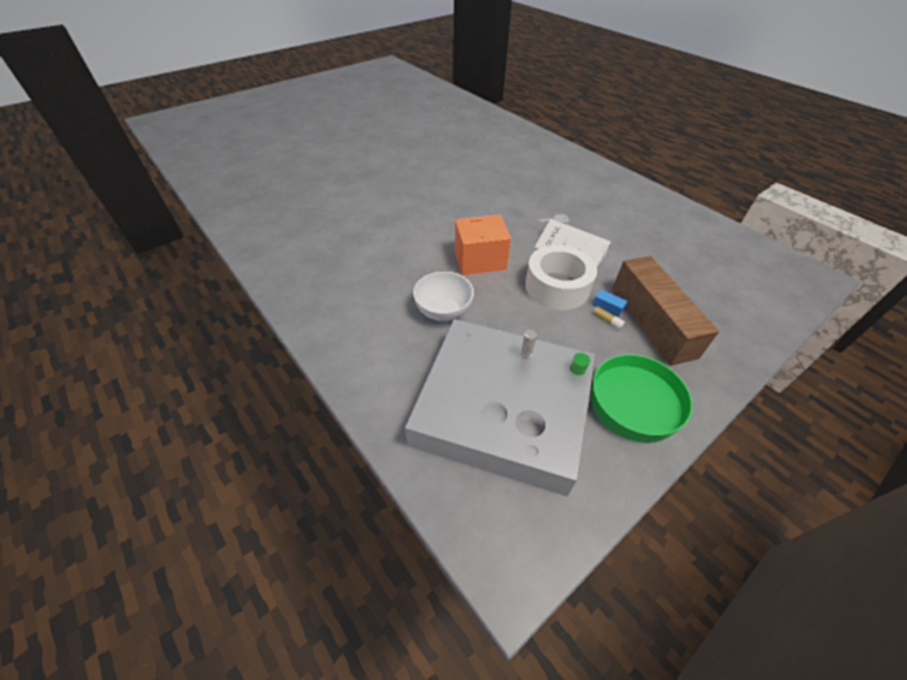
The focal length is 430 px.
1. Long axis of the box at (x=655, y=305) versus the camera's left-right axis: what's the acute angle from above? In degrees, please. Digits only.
74
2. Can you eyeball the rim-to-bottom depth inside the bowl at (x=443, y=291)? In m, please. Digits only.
0.04
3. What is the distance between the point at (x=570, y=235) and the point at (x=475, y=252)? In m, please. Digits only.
0.20
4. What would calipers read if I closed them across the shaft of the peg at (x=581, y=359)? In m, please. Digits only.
0.02
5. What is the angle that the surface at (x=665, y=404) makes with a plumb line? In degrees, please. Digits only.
90
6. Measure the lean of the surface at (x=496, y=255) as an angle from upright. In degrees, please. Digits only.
0
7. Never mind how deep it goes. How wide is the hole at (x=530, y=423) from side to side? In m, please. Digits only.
0.04
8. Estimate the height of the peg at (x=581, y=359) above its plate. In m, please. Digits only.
0.02
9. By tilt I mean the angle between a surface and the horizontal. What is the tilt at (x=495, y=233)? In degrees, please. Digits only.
2
